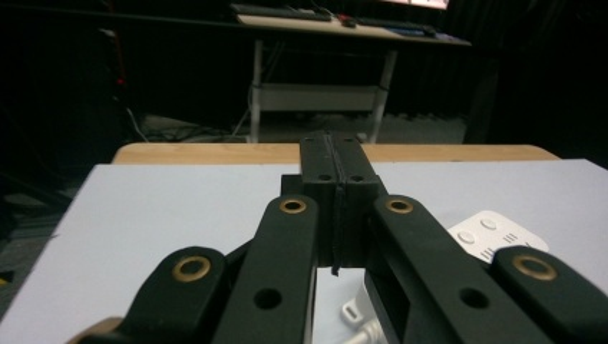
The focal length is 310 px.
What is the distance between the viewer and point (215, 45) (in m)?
1.83

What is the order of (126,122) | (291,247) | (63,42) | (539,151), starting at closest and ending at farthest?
(291,247) → (539,151) → (63,42) → (126,122)

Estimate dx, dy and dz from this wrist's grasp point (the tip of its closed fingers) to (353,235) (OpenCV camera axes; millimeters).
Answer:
(4, 16, -23)

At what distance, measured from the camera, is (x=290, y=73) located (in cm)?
218.8

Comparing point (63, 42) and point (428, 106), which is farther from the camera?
point (428, 106)

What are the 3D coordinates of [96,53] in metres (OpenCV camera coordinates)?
(-0.804, -0.460, 1.197)

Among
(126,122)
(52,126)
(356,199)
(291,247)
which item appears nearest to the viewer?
(291,247)

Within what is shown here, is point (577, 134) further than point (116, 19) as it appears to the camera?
Yes

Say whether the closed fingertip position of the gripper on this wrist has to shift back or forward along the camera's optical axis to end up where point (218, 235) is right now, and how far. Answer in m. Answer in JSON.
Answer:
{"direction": "forward", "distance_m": 0.199}

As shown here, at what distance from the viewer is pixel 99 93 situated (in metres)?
1.27

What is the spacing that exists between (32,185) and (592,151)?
6.602ft

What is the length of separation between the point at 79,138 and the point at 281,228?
1558 mm

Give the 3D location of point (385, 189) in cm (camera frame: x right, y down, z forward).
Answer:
(2.4, 0.5, 9.1)

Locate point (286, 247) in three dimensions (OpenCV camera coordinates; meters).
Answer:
(-0.004, 0.015, 0.064)

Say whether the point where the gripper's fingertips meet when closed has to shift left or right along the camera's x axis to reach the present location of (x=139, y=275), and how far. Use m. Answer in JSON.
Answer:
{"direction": "left", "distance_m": 0.148}

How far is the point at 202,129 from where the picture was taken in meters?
2.08

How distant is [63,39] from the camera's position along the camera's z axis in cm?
111.9

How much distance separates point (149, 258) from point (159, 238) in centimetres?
2.5

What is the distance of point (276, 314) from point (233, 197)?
32.9 centimetres

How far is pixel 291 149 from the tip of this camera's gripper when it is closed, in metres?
0.41

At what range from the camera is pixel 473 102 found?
165.8 cm

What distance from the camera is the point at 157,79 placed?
1.87 metres

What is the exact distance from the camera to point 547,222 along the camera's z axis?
1.292ft

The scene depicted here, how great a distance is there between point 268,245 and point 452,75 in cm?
300.2

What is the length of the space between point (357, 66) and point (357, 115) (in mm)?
379

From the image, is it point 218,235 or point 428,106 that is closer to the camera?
point 218,235

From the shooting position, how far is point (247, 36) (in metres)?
1.04
